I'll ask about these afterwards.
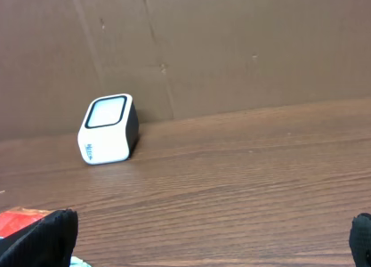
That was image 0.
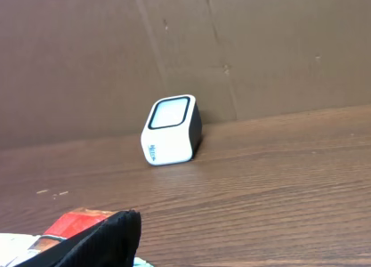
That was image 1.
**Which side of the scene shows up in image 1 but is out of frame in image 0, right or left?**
left

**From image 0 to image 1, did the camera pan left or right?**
left

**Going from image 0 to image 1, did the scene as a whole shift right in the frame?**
yes

